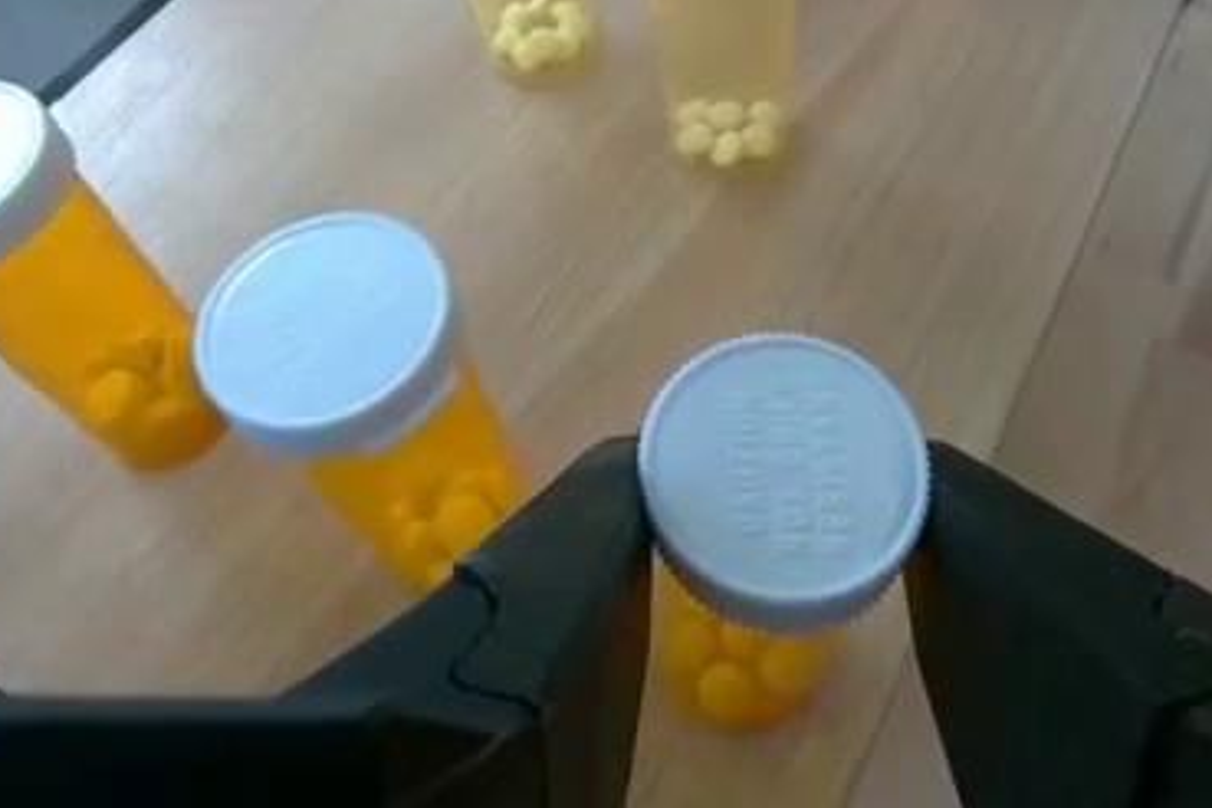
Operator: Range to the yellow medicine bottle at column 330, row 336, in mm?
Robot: The camera is 106 millimetres from the yellow medicine bottle at column 330, row 336.
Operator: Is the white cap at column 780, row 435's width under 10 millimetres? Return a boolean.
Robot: false
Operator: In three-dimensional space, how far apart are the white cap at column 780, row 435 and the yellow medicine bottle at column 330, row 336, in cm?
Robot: Approximately 4.6 centimetres.
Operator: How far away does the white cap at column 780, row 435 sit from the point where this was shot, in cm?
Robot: Depth: 9.6 centimetres.
